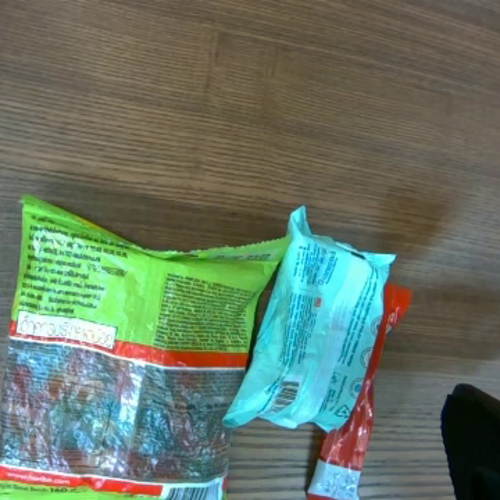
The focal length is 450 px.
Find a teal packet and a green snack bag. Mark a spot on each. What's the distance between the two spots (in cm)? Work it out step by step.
Teal packet: pixel (300, 388), depth ~ 24.8 cm
Green snack bag: pixel (131, 325), depth ~ 23.0 cm
Offset in the image plane ~ 9.7 cm
Depth offset = 24.8 - 23.0 = 1.8 cm
Distance = sqrt(offset in the image plane**2 + depth offset**2) = sqrt(9.7**2 + 1.8**2) = 9.9 cm
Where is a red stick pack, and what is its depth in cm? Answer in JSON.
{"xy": [345, 449], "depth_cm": 28.3}
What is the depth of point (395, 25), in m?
0.296
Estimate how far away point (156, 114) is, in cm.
25.7
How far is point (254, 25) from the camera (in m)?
0.270
